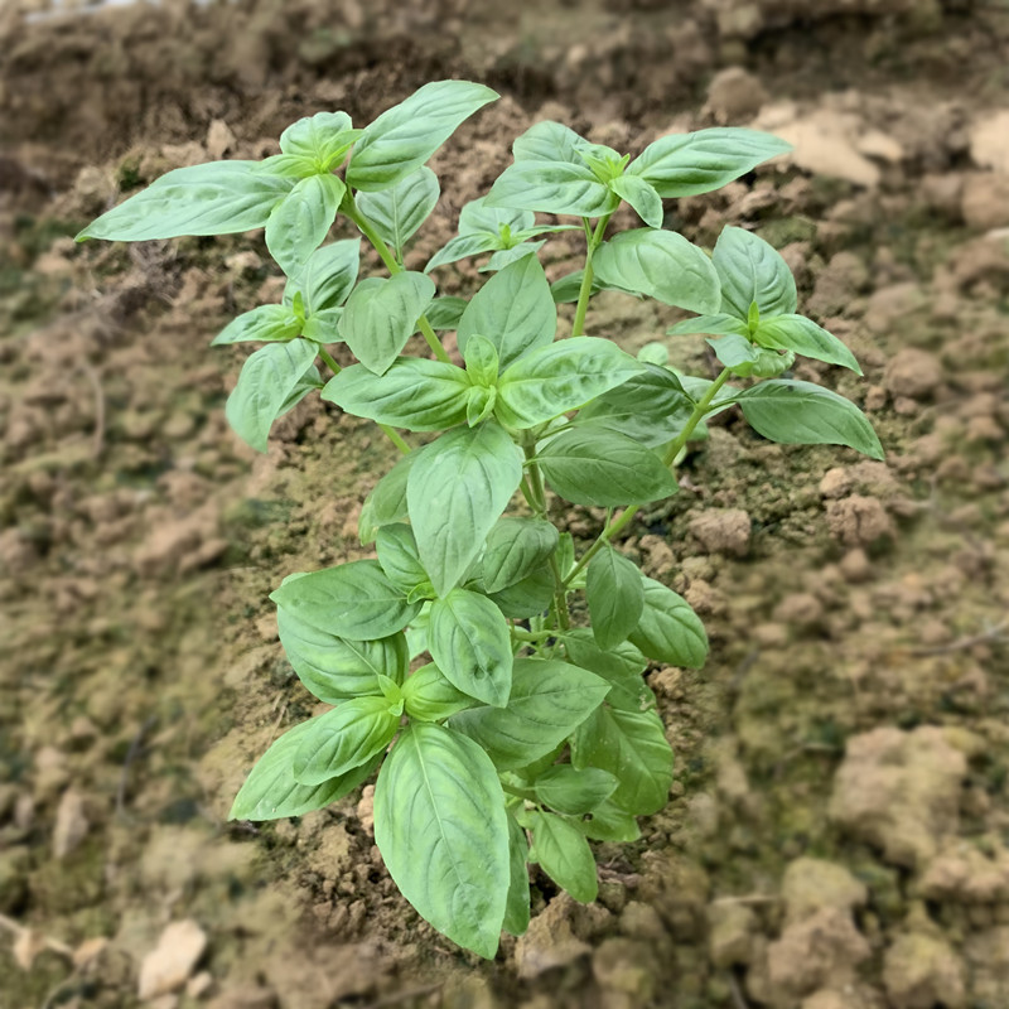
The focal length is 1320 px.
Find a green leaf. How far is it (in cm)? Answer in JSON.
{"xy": [445, 834], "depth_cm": 35.4}
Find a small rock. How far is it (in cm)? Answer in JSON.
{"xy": [899, 791], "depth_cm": 52.1}
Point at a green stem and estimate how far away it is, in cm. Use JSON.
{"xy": [667, 459], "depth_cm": 43.6}
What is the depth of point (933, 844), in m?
0.512
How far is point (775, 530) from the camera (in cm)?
57.3
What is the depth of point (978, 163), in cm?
66.6
